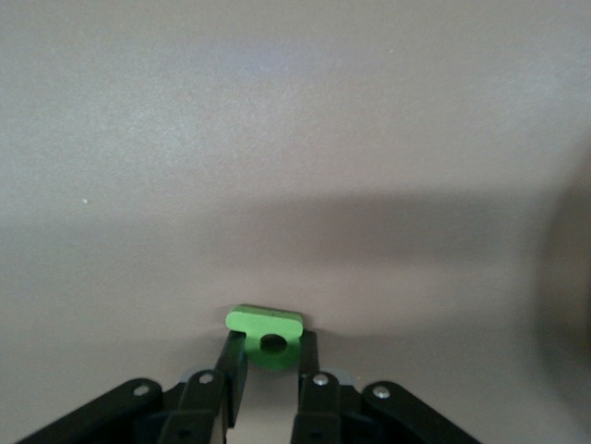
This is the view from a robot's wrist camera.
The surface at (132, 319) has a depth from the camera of 6 inches.
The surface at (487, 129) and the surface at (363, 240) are 3 inches apart.
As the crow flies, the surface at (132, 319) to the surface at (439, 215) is 6 inches.
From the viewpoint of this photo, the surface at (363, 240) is 6 inches away.
